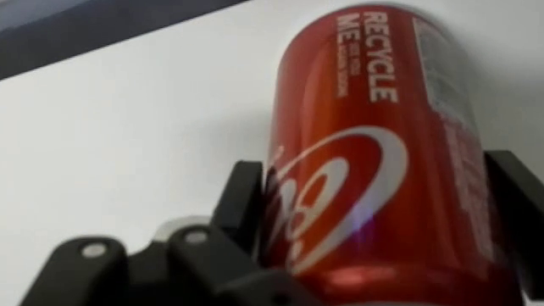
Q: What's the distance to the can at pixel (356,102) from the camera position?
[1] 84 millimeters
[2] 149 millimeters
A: [2]
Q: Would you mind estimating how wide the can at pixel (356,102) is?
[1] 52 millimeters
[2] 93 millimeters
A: [1]
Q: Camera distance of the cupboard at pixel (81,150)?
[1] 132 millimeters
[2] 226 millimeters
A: [2]
